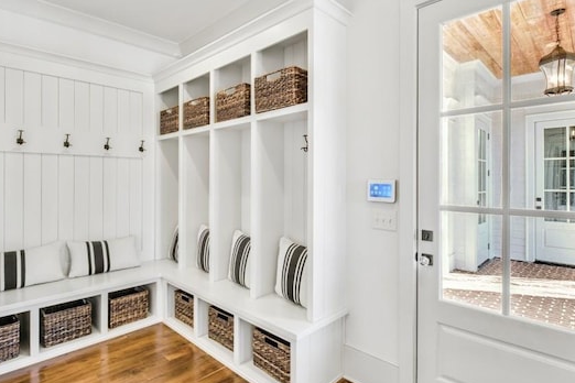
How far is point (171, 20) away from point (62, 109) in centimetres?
121

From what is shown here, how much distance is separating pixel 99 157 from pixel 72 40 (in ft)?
3.33

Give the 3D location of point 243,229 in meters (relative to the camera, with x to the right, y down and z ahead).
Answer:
(-0.36, 0.32, 3.01)

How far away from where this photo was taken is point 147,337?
116 inches

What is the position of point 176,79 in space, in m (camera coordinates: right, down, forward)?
(-1.00, -1.02, 3.26)

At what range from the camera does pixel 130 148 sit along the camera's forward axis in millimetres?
3467

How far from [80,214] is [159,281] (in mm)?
908

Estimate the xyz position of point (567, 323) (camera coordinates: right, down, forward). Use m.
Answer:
(1.19, 0.56, 1.48)

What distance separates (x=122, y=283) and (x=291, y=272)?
1.49m

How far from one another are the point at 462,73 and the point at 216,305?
6.90ft

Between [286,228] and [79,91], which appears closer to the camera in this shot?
[286,228]

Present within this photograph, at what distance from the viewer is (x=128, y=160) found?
347 cm

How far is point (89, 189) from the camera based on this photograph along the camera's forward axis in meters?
3.25

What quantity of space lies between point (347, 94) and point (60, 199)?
2.56 metres

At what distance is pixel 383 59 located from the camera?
2020 mm

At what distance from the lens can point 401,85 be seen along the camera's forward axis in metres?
1.92

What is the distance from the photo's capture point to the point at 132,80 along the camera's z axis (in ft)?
11.4

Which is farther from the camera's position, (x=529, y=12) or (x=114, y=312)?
(x=114, y=312)

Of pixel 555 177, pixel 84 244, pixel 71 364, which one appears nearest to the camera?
pixel 555 177

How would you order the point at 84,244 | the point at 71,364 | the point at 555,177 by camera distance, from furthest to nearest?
1. the point at 84,244
2. the point at 71,364
3. the point at 555,177

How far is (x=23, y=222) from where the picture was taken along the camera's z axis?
293cm

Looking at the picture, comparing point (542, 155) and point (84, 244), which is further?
point (84, 244)

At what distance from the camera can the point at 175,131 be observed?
3322mm
